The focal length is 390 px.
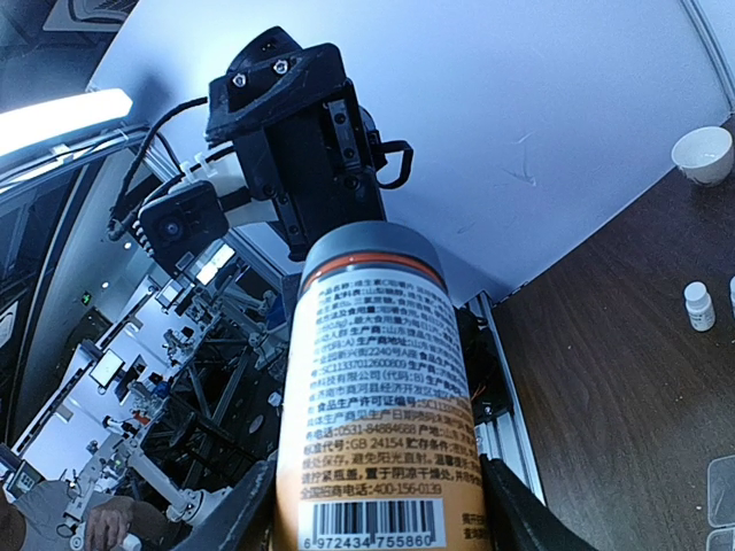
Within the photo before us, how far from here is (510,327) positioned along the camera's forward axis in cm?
65.6

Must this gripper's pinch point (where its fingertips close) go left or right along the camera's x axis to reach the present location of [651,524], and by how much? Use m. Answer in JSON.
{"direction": "right", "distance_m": 0.275}

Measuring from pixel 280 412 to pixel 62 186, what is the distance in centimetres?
351.8

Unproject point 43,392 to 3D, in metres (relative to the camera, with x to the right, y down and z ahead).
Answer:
(-4.234, 1.533, 3.587)

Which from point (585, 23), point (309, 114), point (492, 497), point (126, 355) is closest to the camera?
point (492, 497)

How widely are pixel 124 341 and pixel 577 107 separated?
3859mm

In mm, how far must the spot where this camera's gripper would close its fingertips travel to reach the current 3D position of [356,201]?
149

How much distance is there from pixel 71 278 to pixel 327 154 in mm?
5333

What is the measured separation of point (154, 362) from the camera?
327.0 cm

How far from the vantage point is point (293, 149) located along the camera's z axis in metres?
0.198

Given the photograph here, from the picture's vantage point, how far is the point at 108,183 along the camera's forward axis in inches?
137.43

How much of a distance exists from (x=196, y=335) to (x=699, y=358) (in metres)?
4.097

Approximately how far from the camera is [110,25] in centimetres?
175.2

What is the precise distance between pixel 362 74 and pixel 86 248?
4717 millimetres

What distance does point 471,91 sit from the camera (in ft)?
1.981

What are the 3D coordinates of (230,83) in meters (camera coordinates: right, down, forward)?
(-0.066, -0.088, 0.158)

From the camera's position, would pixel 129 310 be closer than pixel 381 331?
No

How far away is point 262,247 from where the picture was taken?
0.763 m

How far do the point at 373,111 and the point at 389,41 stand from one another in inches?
5.01

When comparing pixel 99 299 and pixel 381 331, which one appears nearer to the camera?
pixel 381 331

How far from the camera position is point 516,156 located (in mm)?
651

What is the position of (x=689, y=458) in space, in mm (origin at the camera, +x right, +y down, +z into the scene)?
(325, 191, 276)

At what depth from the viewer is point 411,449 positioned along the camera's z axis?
0.071m

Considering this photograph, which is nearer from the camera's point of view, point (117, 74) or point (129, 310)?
point (117, 74)

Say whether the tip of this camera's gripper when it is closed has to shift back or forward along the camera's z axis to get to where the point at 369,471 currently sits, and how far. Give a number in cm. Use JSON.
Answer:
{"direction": "back", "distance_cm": 2.5}

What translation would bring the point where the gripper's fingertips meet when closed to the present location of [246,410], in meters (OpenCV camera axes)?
(-1.251, 1.305, 3.461)

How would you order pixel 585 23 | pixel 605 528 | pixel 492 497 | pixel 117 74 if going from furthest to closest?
1. pixel 117 74
2. pixel 585 23
3. pixel 605 528
4. pixel 492 497
